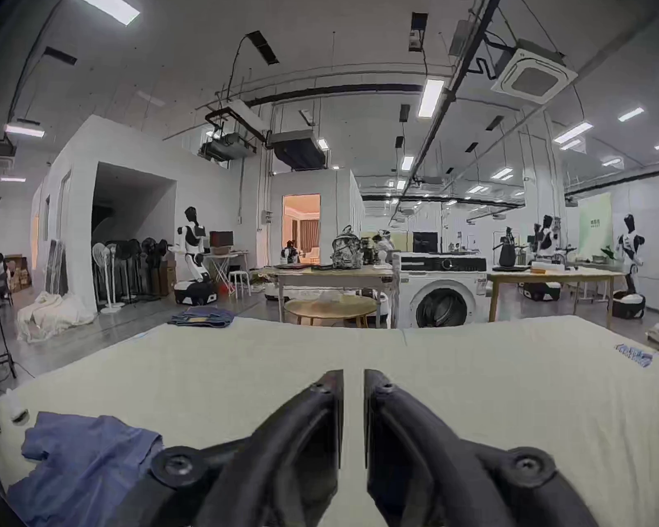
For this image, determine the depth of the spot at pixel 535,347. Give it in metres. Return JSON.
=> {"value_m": 0.57}
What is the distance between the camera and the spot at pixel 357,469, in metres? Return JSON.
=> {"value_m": 0.27}
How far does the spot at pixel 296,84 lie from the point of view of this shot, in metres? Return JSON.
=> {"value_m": 4.73}
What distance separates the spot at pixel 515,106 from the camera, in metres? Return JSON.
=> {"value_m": 4.36}
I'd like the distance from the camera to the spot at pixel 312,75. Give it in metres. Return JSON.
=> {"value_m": 3.85}
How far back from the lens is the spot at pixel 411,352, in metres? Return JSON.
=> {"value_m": 0.69}
